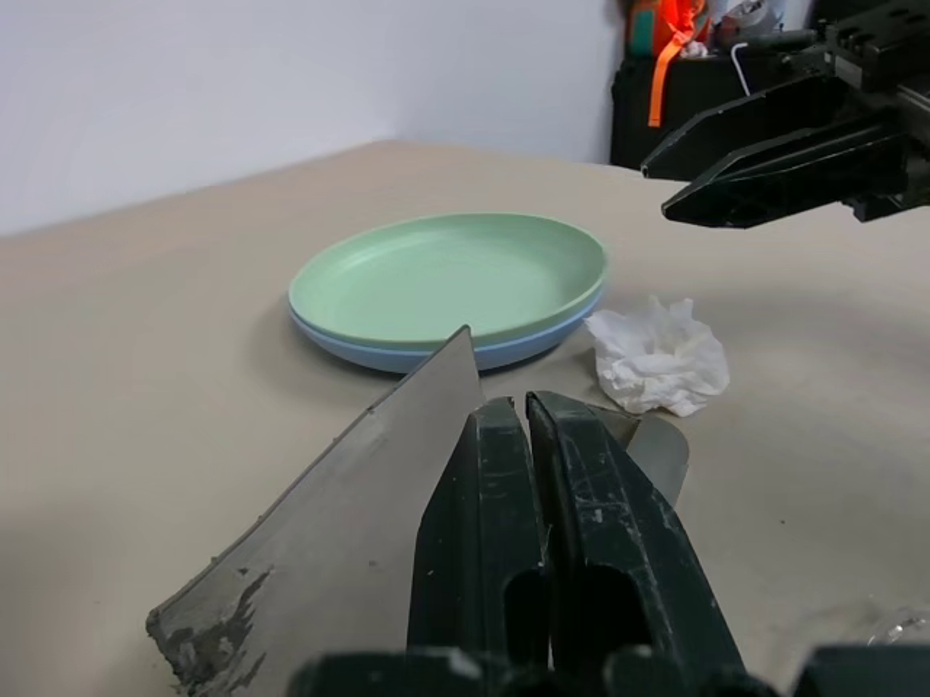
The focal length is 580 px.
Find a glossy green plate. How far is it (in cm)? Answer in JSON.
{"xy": [504, 275], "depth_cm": 37.6}
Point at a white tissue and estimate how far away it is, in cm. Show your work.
Pixel: (660, 356)
Endpoints: (597, 376), (718, 342)
Size in the image = √((718 - 597)² + (376 - 342)²) = 126 px
Actual size ≈ 5.2 cm
Depth = focal length · actual size / size in the image = 580 · 5.2 / 126 = 23.9 cm
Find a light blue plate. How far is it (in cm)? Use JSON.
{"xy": [491, 356], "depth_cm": 26.7}
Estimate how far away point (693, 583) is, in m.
0.060
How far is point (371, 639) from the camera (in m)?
0.161
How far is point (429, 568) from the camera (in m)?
0.065
